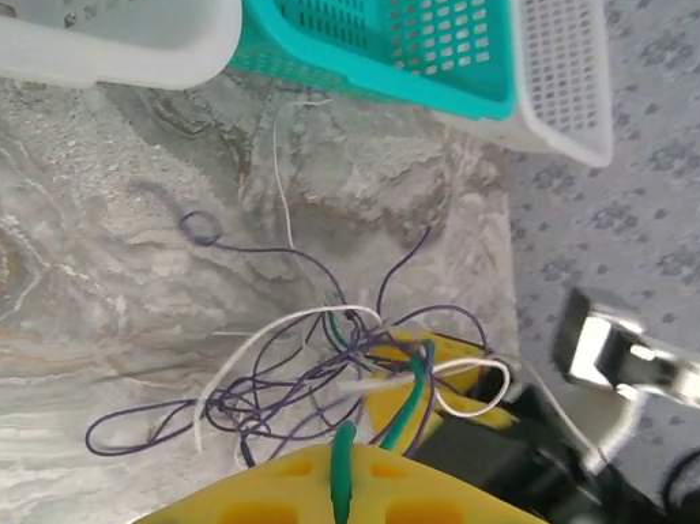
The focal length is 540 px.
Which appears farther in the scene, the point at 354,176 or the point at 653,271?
the point at 653,271

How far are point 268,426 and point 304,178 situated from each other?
17.1 cm

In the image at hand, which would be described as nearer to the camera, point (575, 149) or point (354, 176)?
point (354, 176)

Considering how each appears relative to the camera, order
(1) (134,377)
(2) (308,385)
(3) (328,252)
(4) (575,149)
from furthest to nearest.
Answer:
(4) (575,149), (3) (328,252), (2) (308,385), (1) (134,377)

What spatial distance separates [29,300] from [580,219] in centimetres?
59.6

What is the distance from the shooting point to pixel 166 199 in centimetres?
29.6

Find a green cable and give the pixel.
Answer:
[401,417]

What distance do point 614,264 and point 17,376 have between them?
60.8cm

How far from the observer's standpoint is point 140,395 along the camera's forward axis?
0.908 ft

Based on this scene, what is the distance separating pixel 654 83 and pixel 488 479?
548mm

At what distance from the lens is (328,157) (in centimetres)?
40.0

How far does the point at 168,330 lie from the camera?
0.958 ft

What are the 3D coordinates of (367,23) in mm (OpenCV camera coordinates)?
(14, -194, 439)

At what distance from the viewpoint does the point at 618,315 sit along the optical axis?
239mm

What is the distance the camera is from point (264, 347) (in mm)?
343

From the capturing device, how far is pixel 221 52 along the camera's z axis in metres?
0.201

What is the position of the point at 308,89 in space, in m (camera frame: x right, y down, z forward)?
(-0.030, -0.125, 0.389)

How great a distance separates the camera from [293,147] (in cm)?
37.3
